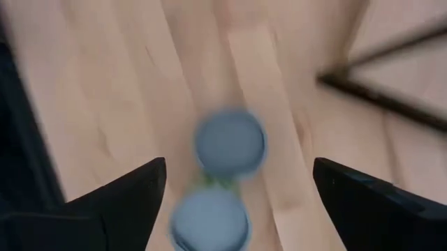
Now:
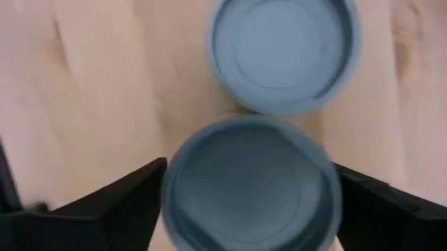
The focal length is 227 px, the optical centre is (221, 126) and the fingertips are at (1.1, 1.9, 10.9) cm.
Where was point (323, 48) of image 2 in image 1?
[248, 142]
